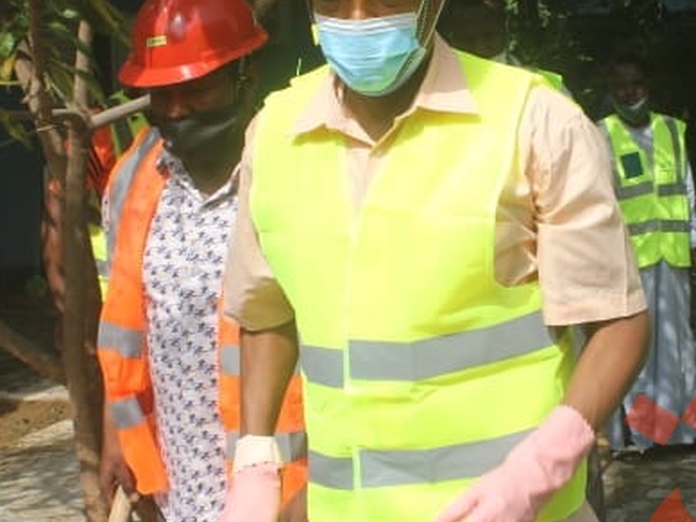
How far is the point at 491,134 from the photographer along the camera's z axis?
220 centimetres

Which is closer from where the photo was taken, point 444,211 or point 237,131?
point 444,211

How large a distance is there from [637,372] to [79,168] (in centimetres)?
178

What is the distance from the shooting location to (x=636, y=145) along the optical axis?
262 inches

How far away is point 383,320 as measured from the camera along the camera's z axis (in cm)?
218

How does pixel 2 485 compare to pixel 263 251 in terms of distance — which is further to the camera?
pixel 2 485

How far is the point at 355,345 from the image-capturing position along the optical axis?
222cm

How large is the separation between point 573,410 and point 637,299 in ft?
0.76

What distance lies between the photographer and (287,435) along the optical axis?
114 inches

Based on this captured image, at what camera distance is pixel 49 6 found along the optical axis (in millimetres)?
3268

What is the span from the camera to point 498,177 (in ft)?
7.10

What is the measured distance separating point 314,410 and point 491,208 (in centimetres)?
46

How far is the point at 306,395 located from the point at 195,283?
690 millimetres

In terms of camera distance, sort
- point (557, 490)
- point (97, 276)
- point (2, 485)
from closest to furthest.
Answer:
point (557, 490) → point (97, 276) → point (2, 485)

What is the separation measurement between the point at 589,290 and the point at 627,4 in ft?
39.8

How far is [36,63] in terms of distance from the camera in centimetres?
311

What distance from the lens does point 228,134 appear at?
306 cm

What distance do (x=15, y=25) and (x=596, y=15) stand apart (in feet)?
36.3

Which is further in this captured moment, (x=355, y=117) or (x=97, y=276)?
(x=97, y=276)

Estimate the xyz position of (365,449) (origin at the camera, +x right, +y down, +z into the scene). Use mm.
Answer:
(28, 291, 2249)

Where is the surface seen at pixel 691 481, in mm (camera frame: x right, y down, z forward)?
(1514, 976, 6298)

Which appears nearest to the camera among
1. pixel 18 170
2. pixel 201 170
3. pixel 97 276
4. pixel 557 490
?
pixel 557 490

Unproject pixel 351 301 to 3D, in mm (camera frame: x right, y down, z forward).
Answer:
(6, 61, 2219)
